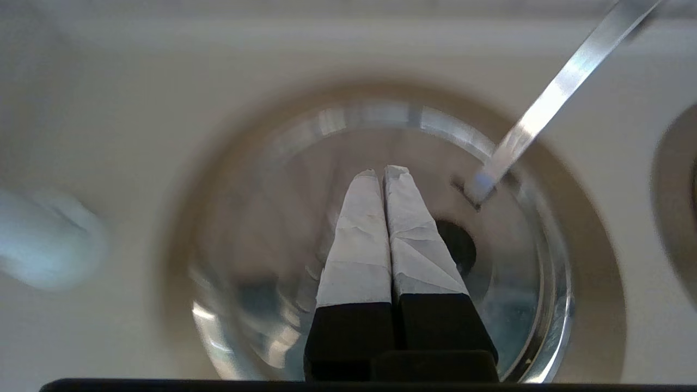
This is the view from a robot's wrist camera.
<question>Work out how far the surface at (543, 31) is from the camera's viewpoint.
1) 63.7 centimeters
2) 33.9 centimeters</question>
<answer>2</answer>
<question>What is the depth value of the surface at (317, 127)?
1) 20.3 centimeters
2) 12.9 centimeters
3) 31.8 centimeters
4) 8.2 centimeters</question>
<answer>3</answer>
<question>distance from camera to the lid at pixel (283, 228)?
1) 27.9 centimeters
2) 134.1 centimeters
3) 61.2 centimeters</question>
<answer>1</answer>
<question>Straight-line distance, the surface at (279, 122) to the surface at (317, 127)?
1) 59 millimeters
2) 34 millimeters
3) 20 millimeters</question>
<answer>2</answer>
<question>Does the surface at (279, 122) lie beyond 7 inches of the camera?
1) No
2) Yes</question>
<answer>2</answer>
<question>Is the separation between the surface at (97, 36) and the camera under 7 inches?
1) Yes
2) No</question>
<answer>2</answer>
